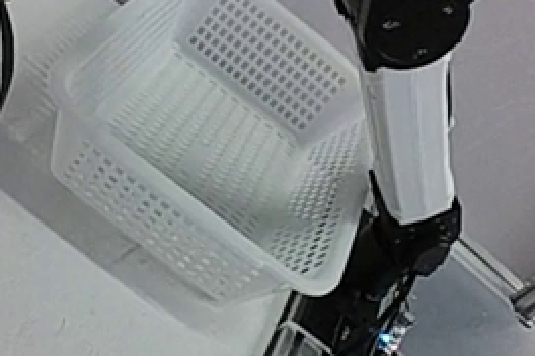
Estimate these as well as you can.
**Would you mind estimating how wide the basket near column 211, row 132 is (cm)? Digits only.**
26.0

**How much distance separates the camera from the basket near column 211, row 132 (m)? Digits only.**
0.701

